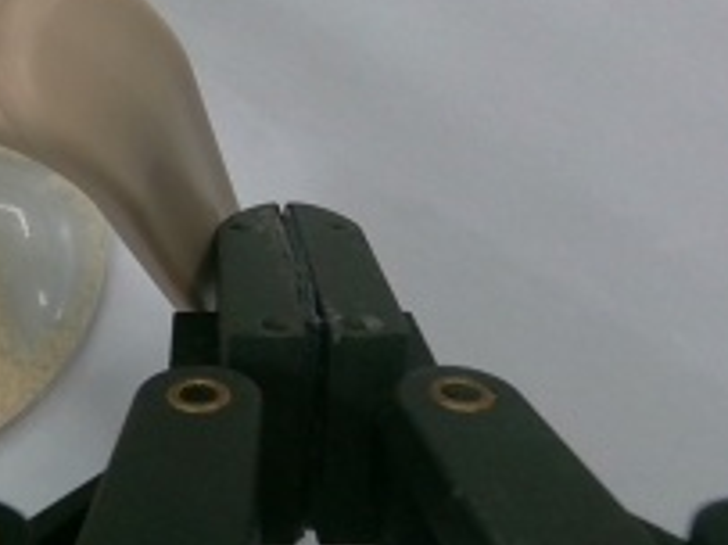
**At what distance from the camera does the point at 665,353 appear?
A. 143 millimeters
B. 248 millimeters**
A

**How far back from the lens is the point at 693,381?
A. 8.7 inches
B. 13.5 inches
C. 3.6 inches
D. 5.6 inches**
D

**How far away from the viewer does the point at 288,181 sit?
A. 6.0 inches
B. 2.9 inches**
A

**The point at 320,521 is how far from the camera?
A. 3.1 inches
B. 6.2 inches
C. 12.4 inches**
A

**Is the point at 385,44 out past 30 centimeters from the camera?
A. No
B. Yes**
A

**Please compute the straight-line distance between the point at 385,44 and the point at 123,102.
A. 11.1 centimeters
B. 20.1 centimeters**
A

